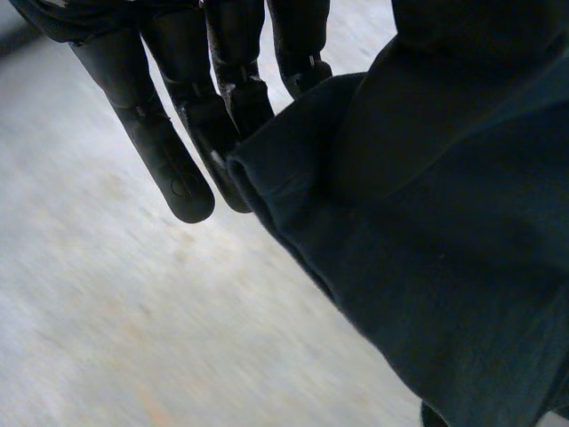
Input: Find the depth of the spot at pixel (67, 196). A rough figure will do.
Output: around 749 mm
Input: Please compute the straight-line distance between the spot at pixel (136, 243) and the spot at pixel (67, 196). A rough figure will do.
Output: around 234 mm
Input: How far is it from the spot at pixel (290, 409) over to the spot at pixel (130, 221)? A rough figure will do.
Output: around 456 mm
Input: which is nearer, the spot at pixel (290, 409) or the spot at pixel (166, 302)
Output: the spot at pixel (290, 409)
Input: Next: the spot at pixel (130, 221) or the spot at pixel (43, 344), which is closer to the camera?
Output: the spot at pixel (43, 344)
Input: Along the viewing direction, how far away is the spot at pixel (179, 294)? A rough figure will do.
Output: around 586 mm
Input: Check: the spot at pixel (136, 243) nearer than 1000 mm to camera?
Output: yep
